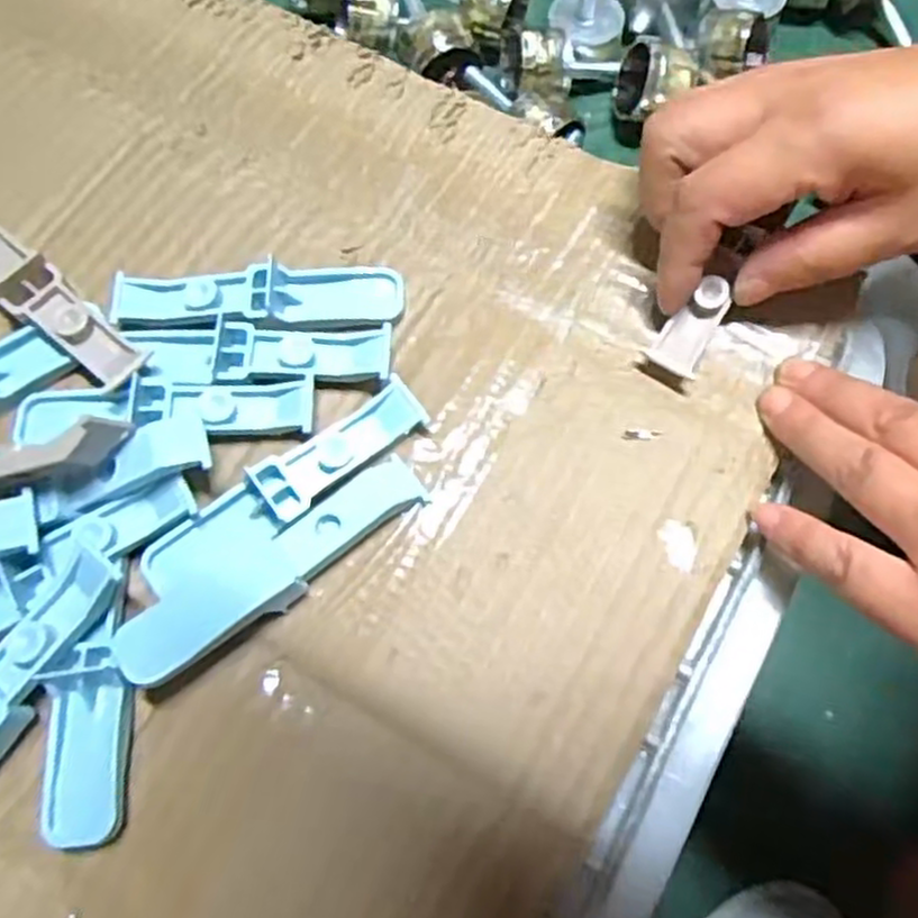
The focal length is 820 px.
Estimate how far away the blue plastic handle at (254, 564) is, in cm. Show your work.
Opposite edges: (112, 656), (413, 473)
Actual size ≈ 10.6 cm
Size in the image = √((413 - 112)² + (656 - 473)²) = 352 px
Depth = focal length · actual size / size in the image = 820 · 10.6 / 352 = 24.7 cm
